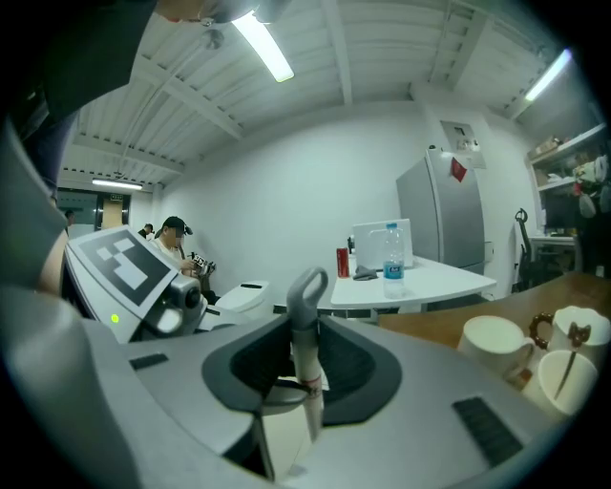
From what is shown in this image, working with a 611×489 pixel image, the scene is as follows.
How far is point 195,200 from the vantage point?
238.1 cm

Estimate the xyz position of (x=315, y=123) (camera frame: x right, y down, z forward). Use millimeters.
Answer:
(151, -1585, 1600)

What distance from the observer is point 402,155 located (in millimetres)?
1286

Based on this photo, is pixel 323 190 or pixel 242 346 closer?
pixel 242 346

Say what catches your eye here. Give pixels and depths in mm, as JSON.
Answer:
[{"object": "loop-ended handle", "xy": [305, 334], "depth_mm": 96}]

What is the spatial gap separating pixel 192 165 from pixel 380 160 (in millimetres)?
3533

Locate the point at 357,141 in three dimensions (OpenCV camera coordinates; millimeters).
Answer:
(630, -1190, 1444)

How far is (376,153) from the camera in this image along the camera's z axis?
1382 millimetres

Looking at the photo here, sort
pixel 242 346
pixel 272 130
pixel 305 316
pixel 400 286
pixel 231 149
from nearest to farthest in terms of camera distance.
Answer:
pixel 242 346
pixel 305 316
pixel 400 286
pixel 272 130
pixel 231 149

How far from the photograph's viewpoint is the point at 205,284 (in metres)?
2.196

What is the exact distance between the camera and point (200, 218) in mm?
2316

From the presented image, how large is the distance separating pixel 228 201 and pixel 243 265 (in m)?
1.032

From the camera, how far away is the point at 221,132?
1936 millimetres

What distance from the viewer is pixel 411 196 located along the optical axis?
41.01 inches

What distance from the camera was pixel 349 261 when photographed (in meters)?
1.145

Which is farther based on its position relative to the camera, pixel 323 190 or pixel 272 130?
pixel 272 130

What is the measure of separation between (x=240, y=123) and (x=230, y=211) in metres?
1.475

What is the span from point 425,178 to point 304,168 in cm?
130.3
